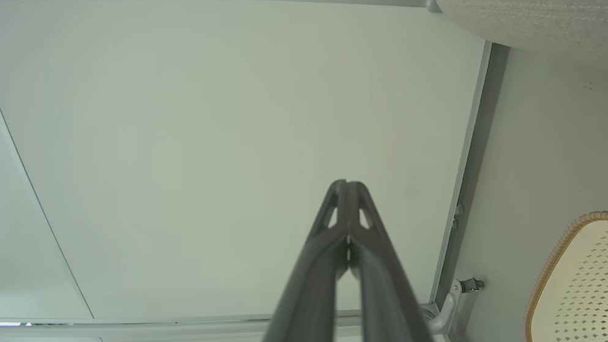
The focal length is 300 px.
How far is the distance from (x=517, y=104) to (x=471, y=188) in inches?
11.68

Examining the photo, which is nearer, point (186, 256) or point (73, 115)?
point (73, 115)

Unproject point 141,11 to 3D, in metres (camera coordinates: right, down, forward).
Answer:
(-0.347, -0.345, 0.669)

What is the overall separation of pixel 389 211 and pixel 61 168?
0.893m

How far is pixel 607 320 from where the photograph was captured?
1.306 ft

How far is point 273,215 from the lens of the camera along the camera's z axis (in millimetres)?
886

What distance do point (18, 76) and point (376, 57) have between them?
836 mm

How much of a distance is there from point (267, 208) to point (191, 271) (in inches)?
13.40

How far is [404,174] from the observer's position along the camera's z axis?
32.04 inches

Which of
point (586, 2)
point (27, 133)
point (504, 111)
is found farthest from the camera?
point (27, 133)

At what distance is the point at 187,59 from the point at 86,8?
0.225m

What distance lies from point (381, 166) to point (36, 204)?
3.128 feet

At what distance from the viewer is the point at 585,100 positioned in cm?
46.9

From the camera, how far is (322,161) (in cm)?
80.7

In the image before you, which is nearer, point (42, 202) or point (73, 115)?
point (73, 115)

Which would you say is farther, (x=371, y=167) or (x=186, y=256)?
(x=186, y=256)

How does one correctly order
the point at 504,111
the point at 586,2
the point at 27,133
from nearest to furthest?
the point at 586,2 → the point at 504,111 → the point at 27,133

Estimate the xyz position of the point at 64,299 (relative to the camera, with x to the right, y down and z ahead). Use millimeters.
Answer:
(-771, 416, 1037)

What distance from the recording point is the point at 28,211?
891 millimetres

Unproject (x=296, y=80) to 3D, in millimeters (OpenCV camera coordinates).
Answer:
(-16, -216, 719)

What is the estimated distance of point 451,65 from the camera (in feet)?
2.234

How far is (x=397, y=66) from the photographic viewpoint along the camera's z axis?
690 mm

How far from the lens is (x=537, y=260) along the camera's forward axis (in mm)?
599
